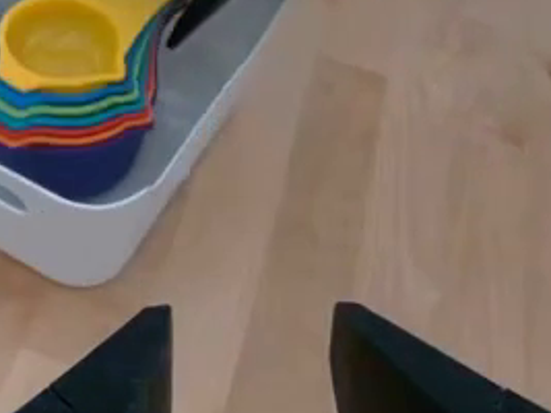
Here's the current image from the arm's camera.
Roughly how much farther back than the measuring cups seen at (62, 77) is the spot at (521, 102)? Answer in centimetres. Roughly is fine. Leave out the unit.

19

i need the depth for the spot at (219, 110)
Answer in centimetres. Roughly is fine. Leave out the unit.

33

Which is at less depth: the spot at (506, 60) or the basket seen at (36, 242)?

basket seen at (36, 242)

As seen in the photo, which lies farther from the camera: the spot at (149, 265) or the spot at (102, 234)?

spot at (149, 265)

What depth does the camera see the spot at (29, 157) at? Answer in centimetres. Roughly is fine. Leave out the unit.

28

what depth is the spot at (85, 347) at
Answer in centimetres. Roughly is fine. Leave out the unit.

29

How far apart are the measuring cups seen at (62, 77) and the basket seen at (36, 242) in real space, point to point? Answer in centimetres. Roughly is fine. Leave out the unit.

7

